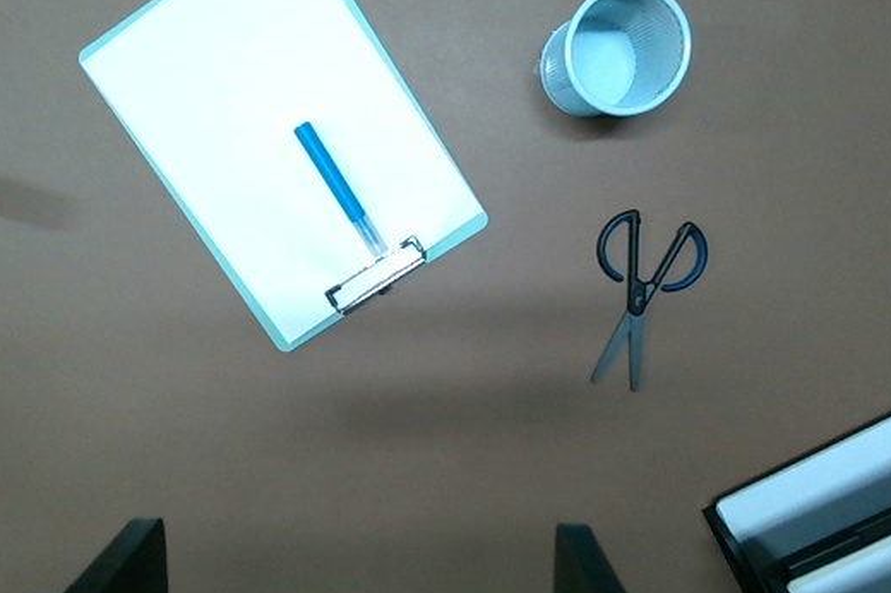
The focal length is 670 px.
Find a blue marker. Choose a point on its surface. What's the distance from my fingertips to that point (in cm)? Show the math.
Where the fingertips would meet: pixel (366, 541), depth ≈ 16.4 cm
Blue marker: pixel (305, 132), depth ≈ 55.5 cm
Ahead = object depth − fingertip depth = 55.5 − 16.4 = 39.1 cm
Right of the fingertips ≈ -7.7 cm
Down from the fingertips ≈ -19.9 cm
Total distance = √(ahead² + right² + down²) = √(39.1² + (-7.7)² + (-19.9)²) = 44.5 cm
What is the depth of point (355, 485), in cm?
62.8
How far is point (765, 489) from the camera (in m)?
0.607
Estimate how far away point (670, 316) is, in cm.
59.8
